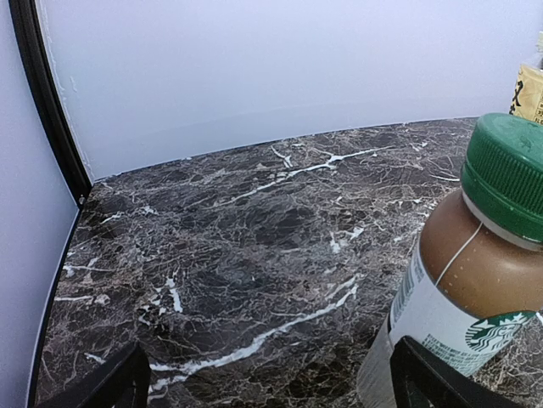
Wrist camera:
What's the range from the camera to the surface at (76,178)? Roughly 398 millimeters from the viewpoint.
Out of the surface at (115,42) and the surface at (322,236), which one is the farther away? The surface at (115,42) is the more distant one.
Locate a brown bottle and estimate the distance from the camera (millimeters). (462,289), 64 millimeters
